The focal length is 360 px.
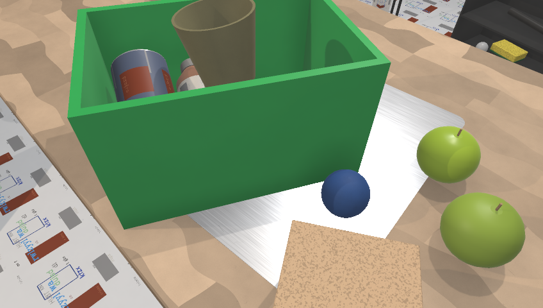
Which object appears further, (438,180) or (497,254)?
(438,180)

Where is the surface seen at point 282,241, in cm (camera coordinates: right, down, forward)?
(1.2, 9.9, 41.5)

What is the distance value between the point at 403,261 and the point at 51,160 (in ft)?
1.504

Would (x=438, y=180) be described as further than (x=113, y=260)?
No

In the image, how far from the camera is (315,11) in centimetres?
48.8

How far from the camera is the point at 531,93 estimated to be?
2.030 ft

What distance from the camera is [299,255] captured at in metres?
0.295

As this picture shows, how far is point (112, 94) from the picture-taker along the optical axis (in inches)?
18.94

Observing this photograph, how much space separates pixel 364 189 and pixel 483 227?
0.120 m

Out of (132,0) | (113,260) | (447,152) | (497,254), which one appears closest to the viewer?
(497,254)

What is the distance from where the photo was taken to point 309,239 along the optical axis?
30.6cm

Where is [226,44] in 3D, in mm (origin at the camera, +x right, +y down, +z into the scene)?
(-45, -109, 363)

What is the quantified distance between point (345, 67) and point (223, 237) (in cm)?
22.8

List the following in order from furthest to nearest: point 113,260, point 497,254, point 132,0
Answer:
point 113,260 → point 132,0 → point 497,254

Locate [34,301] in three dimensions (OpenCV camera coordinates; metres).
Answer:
(-0.668, 0.415, 1.030)

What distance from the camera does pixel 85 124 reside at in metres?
0.307

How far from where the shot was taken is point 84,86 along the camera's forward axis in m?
0.335

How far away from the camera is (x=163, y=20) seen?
45.7 centimetres

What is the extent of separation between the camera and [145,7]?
44.0cm

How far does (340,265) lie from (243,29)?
239 mm

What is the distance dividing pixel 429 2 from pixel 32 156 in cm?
242.5

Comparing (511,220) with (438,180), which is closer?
(511,220)

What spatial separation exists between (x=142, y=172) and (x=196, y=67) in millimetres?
126
